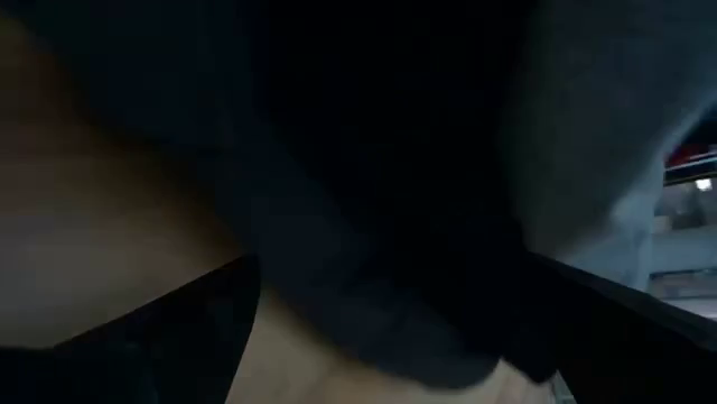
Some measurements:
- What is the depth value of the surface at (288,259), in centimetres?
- Around 16 cm.
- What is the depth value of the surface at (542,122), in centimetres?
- Around 13 cm.
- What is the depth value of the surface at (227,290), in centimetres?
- Around 8 cm.
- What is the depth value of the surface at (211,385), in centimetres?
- Around 8 cm.
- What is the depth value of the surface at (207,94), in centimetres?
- Around 14 cm.
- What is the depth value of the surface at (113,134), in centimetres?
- Around 12 cm.
